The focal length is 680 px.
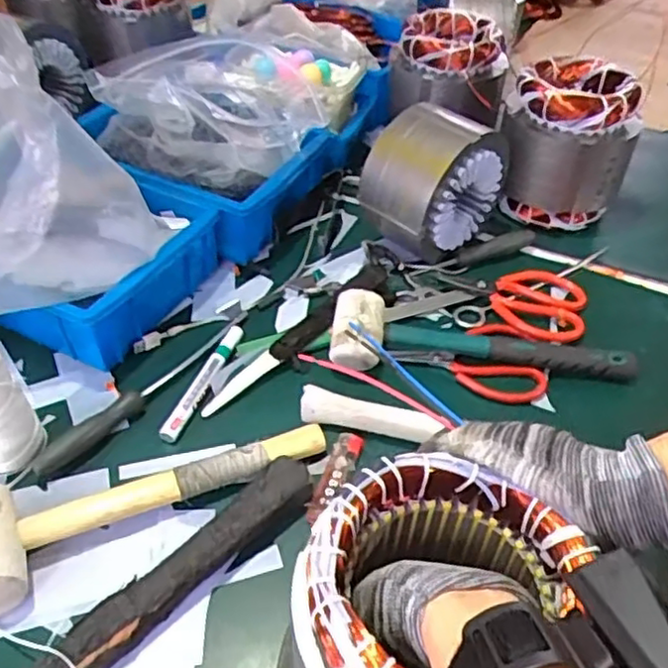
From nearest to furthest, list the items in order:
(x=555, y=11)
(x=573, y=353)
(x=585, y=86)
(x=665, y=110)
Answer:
(x=573, y=353) → (x=585, y=86) → (x=665, y=110) → (x=555, y=11)

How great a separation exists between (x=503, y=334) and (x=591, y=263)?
16.7 centimetres

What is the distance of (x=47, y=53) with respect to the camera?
0.832 meters

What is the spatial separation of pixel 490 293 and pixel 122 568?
0.435 m

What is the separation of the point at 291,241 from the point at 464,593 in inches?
21.01

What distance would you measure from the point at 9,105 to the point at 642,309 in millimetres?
625

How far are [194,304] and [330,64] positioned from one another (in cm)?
36.8

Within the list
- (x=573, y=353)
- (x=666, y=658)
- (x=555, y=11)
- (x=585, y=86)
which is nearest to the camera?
(x=666, y=658)

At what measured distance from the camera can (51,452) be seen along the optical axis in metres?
0.562

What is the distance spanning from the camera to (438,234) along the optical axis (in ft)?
2.325

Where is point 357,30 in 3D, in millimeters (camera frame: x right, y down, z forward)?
(34, -437, 972)

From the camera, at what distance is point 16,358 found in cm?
65.2

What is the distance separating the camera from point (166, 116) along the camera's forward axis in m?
0.684

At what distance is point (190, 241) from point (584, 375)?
401 mm

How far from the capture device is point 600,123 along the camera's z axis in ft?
2.314

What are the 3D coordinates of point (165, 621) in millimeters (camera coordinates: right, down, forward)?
(-119, 202, 474)

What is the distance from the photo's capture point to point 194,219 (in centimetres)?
69.3

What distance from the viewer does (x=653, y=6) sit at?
57.63 inches

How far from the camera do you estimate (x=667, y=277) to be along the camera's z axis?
2.478 feet

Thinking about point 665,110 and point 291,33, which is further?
point 665,110

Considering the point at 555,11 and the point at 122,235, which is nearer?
the point at 122,235

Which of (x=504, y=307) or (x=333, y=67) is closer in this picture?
(x=504, y=307)

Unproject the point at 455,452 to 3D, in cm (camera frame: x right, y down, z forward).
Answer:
(6.8, 6.7, 38.0)
